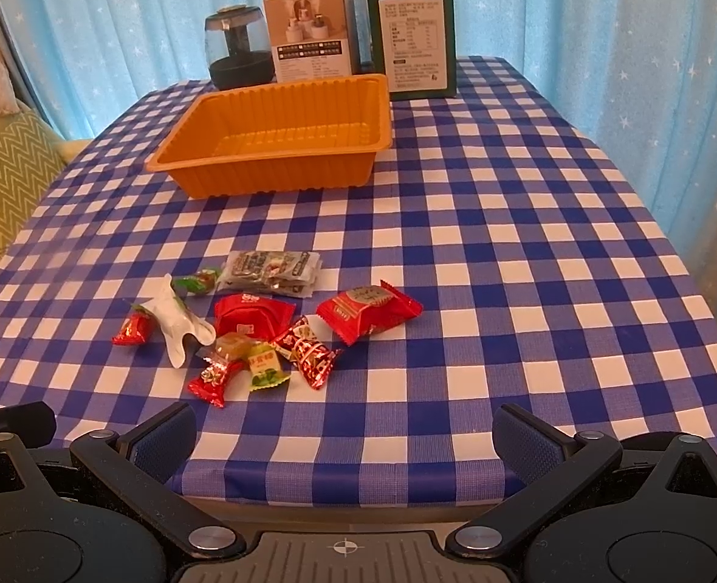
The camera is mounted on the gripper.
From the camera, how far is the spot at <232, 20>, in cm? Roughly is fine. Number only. 70
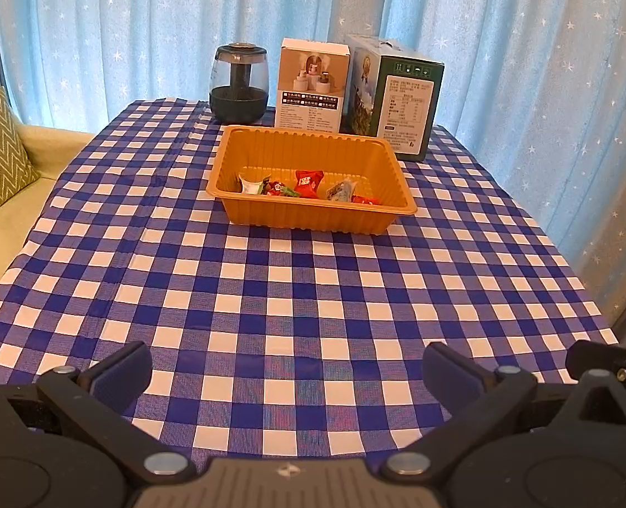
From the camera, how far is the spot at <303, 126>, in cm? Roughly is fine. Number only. 82
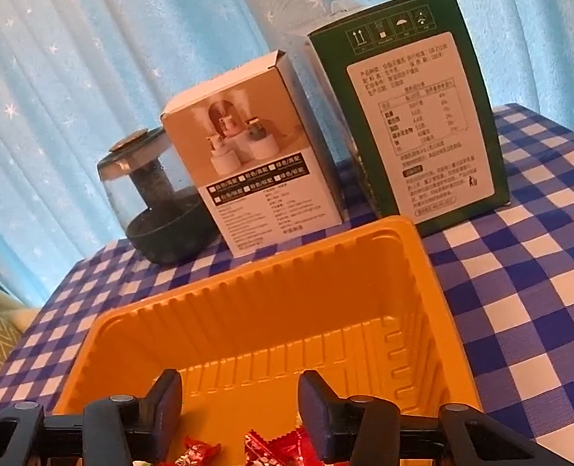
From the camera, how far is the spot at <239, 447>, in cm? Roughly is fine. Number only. 27
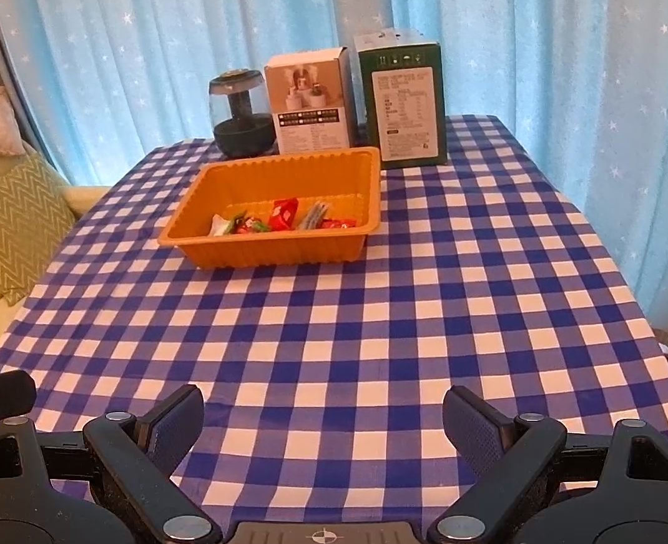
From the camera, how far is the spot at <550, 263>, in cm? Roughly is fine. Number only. 52
